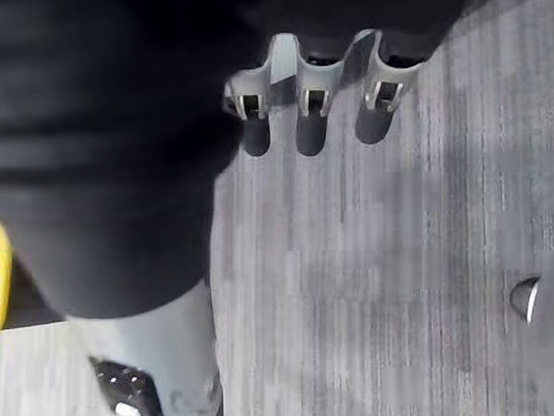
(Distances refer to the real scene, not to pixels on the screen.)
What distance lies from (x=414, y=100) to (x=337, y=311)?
0.398 metres

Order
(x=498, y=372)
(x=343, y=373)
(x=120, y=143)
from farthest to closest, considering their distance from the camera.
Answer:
(x=343, y=373)
(x=498, y=372)
(x=120, y=143)

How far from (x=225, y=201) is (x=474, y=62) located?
1.936ft

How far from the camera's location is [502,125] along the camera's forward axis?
1.897ft

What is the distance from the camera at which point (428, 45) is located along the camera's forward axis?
0.353 ft

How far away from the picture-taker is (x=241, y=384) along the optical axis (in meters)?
0.814

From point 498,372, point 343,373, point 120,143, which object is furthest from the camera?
point 343,373

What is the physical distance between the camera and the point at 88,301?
0.173ft

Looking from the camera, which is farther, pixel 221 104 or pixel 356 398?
pixel 356 398

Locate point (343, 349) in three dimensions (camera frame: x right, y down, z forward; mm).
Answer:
(124, 263, 671)

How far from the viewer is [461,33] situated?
2.099ft

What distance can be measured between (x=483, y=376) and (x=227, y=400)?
1.828 feet

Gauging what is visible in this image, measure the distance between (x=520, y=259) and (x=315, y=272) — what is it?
13.35 inches

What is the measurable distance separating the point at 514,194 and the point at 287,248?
411 millimetres

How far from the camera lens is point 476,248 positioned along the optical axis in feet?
1.861

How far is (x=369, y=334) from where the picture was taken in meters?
0.644

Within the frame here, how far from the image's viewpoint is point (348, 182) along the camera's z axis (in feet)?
2.385

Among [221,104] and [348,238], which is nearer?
[221,104]

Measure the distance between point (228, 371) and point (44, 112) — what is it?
90.2 cm

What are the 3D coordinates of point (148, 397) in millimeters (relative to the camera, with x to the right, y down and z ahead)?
(-23, 33, 61)

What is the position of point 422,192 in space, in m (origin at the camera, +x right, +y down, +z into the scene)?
(0.241, -0.025, 0.633)

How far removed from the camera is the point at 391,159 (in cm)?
68.0

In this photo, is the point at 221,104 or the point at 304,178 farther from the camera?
the point at 304,178
